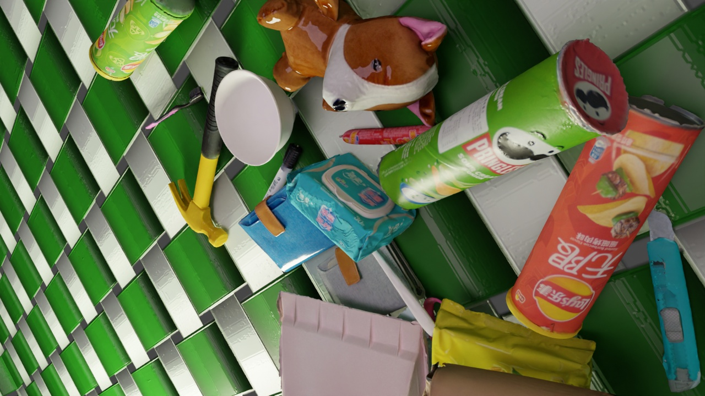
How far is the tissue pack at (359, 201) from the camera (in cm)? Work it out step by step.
Edges: (307, 166), (390, 242)
Physical size across the view: about 12.9 cm
Apparent size = sqrt((390 - 307)^2 + (242 - 166)^2) = 113 px
Focal length: about 510 px
Depth = focal length * physical size / apparent size = 510 * 12.9 / 113 = 58.2 cm
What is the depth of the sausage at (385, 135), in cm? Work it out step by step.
Edges: (340, 135), (426, 130)
Physical size across the view: about 9.6 cm
Apparent size = sqrt((426 - 340)^2 + (135 - 130)^2) = 86 px
Depth = focal length * physical size / apparent size = 510 * 9.6 / 86 = 56.9 cm
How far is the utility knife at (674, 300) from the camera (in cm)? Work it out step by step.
Edges: (658, 211), (683, 391)
Physical size across the view: about 15.9 cm
Apparent size = sqrt((683 - 658)^2 + (391 - 211)^2) = 182 px
Depth = focal length * physical size / apparent size = 510 * 15.9 / 182 = 44.6 cm
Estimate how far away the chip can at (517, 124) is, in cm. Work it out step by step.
Edges: (378, 170), (623, 77)
Physical size across the view: about 23.0 cm
Apparent size = sqrt((623 - 378)^2 + (170 - 77)^2) = 262 px
Depth = focal length * physical size / apparent size = 510 * 23.0 / 262 = 44.8 cm
